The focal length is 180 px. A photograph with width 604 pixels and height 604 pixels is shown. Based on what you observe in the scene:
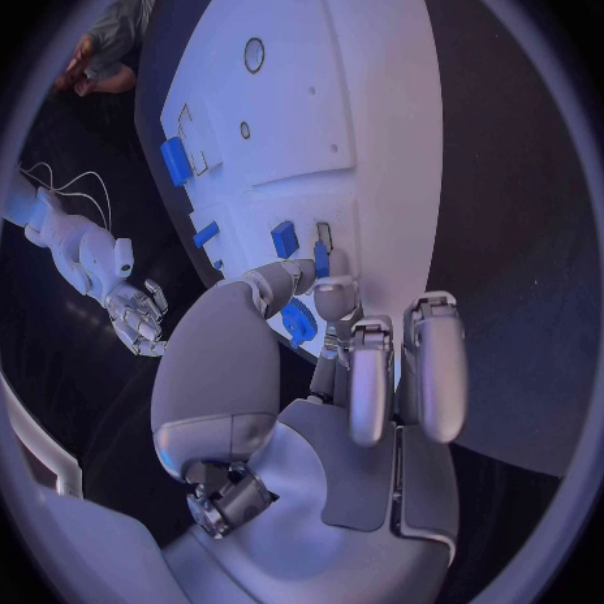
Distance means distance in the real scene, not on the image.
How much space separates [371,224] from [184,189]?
0.36 meters

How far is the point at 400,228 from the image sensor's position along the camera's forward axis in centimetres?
9.9

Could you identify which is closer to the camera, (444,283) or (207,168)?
(444,283)

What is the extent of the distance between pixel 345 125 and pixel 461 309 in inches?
4.92

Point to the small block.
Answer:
(322, 257)

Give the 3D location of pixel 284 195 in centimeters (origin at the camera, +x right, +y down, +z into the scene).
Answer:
(-1.5, -7.3, 14.2)

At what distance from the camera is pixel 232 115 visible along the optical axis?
0.12 m

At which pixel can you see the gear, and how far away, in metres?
[298, 322], 0.224 metres

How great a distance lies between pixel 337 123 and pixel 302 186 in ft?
0.17

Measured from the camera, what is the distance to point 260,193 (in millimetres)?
159

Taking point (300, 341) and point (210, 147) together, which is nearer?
point (210, 147)

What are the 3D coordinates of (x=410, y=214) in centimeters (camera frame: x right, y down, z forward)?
(6.5, -4.2, 9.0)

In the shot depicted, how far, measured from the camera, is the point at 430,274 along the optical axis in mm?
102

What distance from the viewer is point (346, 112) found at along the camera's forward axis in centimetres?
7.5

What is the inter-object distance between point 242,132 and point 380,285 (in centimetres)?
15.6

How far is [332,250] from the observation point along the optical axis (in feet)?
0.44

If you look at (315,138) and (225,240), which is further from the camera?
(225,240)

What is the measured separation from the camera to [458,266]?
8.5cm

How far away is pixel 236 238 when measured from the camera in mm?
236
